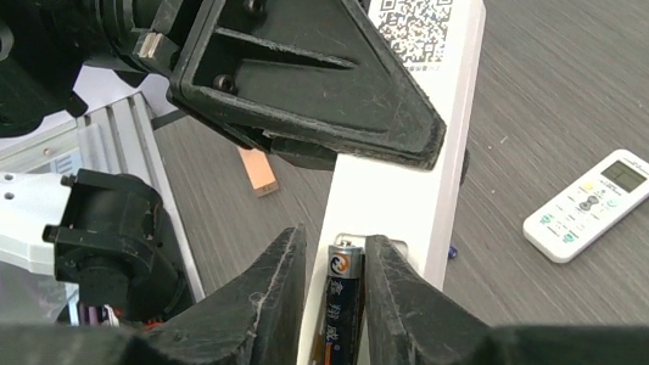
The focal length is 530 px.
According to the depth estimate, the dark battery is 14.5 cm from the camera.
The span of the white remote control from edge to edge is 4.9 cm.
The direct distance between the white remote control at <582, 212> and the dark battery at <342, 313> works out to 36.8 cm.
